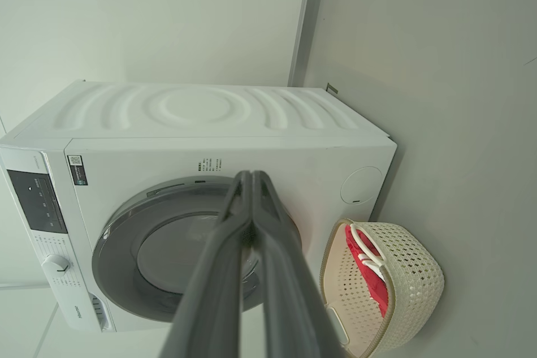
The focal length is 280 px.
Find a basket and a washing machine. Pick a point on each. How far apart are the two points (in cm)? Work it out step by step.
Basket: pixel (366, 324), depth ≈ 62.6 cm
Washing machine: pixel (122, 159), depth ≈ 48.5 cm
Difference in the image plane ≈ 62.4 cm
Depth difference = 62.6 - 48.5 = 14.1 cm
Total distance = √(difference in the image plane² + depth difference²) = √(62.4² + 14.1²) = 64.0 cm
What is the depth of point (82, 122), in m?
0.527
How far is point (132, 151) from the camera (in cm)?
47.9
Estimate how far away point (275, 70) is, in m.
1.033
